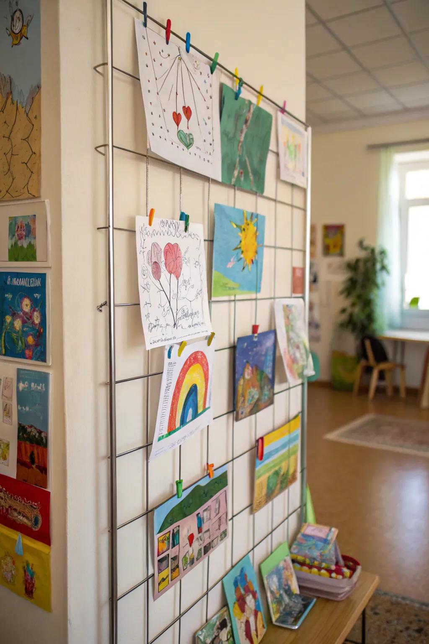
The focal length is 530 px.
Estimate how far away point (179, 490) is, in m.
1.170
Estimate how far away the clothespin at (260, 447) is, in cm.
155.3
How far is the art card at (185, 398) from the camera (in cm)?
116.6
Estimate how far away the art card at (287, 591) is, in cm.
157.8
